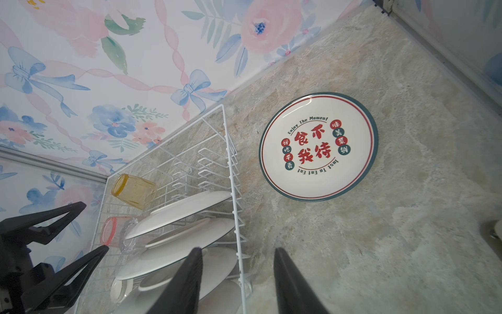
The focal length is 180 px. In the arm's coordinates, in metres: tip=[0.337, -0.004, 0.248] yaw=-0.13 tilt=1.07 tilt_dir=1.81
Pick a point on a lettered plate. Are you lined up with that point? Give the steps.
Lettered plate: pixel (319, 138)
Going straight down, the gripper lands at: (319, 257)
Error right in the picture ≈ 0.042 m
Error up in the picture ≈ 0.183 m
Picture right, in the arm's axes = (cos(yaw), sin(yaw)) = (cos(-0.13), sin(-0.13)) = (0.992, -0.130)
Picture up, in the arm's axes = (-sin(yaw), cos(yaw)) = (0.130, 0.992)
Move = error right × picture right + error up × picture up = 0.042 × (0.992, -0.130) + 0.183 × (0.130, 0.992) = (0.065, 0.176) m
New position = tip + move = (0.337, -0.004) + (0.065, 0.176) = (0.402, 0.172) m
Length of the move = √(0.065² + 0.176²) = 0.188 m
Lined up (within 0.02 m)? 0.188 ≥ 0.02, so no
